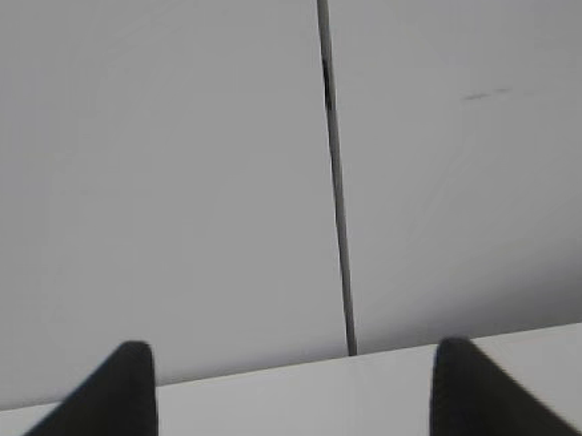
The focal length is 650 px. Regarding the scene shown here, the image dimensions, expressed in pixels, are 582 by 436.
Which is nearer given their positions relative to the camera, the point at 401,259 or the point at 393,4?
the point at 393,4

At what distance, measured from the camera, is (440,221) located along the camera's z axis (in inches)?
22.41

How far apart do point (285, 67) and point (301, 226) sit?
0.450 ft

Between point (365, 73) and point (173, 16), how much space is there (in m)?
0.15

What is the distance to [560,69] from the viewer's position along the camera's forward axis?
1.710ft

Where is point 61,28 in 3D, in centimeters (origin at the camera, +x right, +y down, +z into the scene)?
(-16.3, -13.5, 46.2)

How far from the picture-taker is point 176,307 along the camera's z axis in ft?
1.88

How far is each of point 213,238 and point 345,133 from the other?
140 millimetres

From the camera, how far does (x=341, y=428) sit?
1.712 feet

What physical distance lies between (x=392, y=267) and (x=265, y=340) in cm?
13.2

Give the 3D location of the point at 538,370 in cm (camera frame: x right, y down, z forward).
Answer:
(20.4, 12.6, 55.4)

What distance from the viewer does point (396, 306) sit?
600mm

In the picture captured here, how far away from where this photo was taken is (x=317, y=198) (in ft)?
1.78

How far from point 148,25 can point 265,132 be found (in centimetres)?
11.8

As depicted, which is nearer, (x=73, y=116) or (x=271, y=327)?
(x=73, y=116)

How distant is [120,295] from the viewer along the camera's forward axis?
22.14 inches

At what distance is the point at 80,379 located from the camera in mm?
594

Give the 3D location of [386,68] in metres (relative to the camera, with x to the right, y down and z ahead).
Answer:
(0.074, -0.115, 0.501)

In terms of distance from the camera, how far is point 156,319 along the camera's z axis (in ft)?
1.89

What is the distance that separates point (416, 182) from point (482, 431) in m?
0.47

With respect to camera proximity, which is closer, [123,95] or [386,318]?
[123,95]
